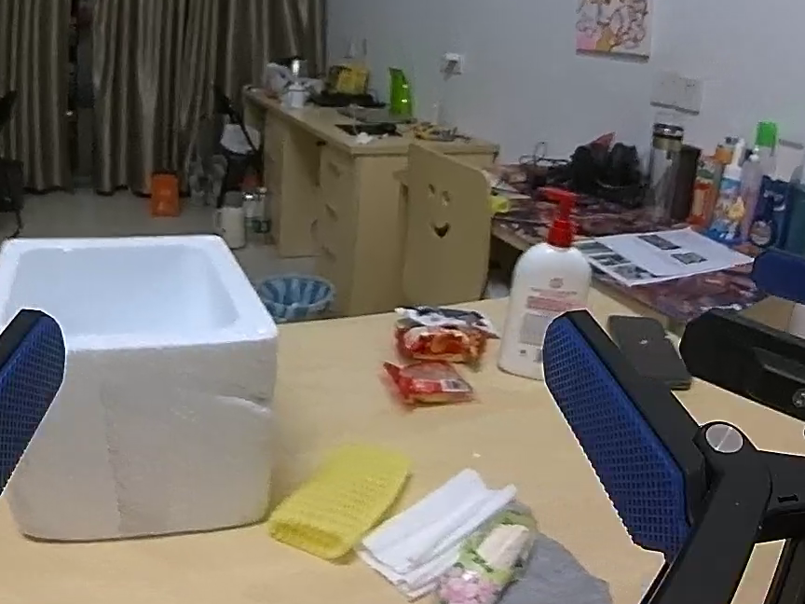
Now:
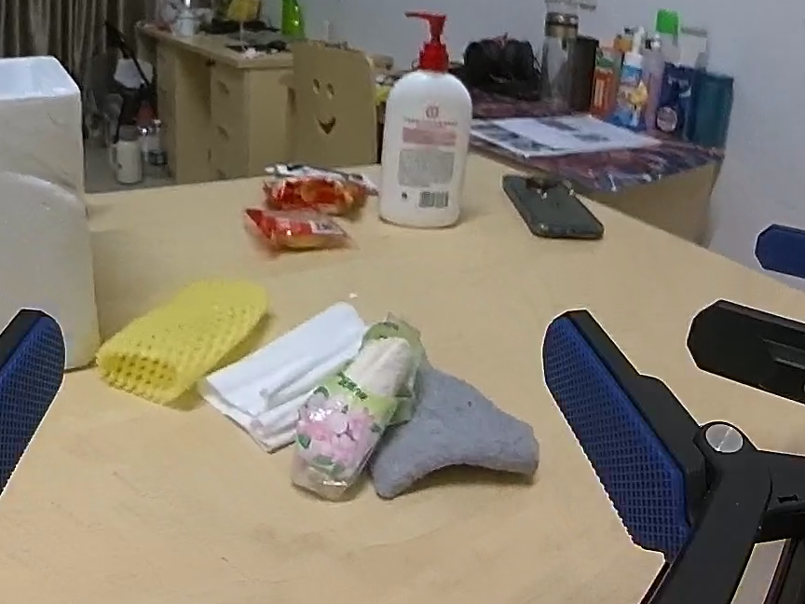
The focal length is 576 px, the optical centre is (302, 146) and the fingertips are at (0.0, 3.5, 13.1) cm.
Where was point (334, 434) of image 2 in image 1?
[466, 598]
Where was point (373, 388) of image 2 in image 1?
[498, 564]
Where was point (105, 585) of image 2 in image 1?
out of view
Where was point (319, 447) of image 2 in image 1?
out of view
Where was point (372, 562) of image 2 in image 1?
out of view
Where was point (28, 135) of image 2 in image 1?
[234, 370]
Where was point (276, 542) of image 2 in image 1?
out of view
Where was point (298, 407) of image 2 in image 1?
[437, 572]
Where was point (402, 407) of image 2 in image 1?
[515, 574]
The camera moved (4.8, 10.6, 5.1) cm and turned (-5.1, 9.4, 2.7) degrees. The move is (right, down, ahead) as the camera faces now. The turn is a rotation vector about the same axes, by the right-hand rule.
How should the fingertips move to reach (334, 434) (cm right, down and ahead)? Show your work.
In image 1: (466, 598)
Lens distortion: too large to triangulate
Estimated depth ≈ 22.3 cm
Right of the camera ≈ 1.3 cm
Down from the camera ≈ 12.3 cm
Offset = (right, down, depth) − fingertips = (1.3, 12.3, 22.3) − (0.0, 3.5, 13.1) = (1.3, 8.8, 9.2) cm
Between the fingers? no
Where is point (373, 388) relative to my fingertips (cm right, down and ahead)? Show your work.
In image 1: (498, 564)
Lens distortion: too large to triangulate
Estimated depth ≈ 23.9 cm
Right of the camera ≈ 3.1 cm
Down from the camera ≈ 10.8 cm
Offset = (right, down, depth) − fingertips = (3.1, 10.8, 23.9) − (0.0, 3.5, 13.1) = (3.1, 7.3, 10.8) cm
Between the fingers? no
